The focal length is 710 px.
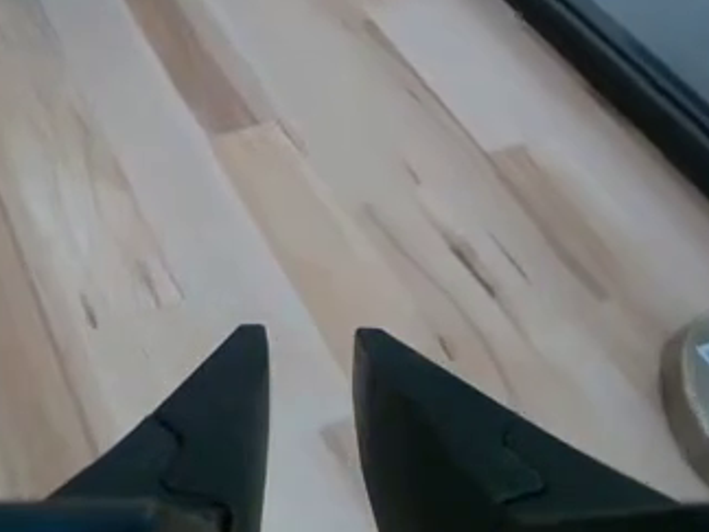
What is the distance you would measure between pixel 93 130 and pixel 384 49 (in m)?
0.171

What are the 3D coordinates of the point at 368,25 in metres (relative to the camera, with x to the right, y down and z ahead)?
(0.007, -0.139, 0.409)

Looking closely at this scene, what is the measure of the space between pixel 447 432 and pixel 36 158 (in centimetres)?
27.9

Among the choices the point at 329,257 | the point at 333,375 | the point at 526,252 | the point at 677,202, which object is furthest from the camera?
the point at 677,202

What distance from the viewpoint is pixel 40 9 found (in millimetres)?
353

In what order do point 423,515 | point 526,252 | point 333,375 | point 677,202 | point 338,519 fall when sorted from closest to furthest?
1. point 423,515
2. point 338,519
3. point 333,375
4. point 526,252
5. point 677,202

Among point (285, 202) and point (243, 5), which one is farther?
point (243, 5)

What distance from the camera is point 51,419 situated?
0.239 metres

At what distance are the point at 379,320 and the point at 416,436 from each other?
21.8 centimetres

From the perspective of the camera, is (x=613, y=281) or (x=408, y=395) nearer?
(x=408, y=395)

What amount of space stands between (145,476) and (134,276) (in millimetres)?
231

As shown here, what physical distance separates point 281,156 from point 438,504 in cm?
27.5

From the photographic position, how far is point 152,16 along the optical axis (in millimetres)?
372

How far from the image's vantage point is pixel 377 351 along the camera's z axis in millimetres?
97

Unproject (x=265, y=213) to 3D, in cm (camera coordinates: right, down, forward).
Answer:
(-4.0, -2.3, 31.5)

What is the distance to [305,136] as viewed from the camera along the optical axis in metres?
0.347

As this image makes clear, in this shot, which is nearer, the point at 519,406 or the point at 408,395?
the point at 408,395

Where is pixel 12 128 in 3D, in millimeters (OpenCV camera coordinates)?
(-157, -63, 306)

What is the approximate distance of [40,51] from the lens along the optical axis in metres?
0.337

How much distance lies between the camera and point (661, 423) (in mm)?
305

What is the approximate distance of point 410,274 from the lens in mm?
316

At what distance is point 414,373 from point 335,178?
25.4 cm

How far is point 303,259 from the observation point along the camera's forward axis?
30.6cm
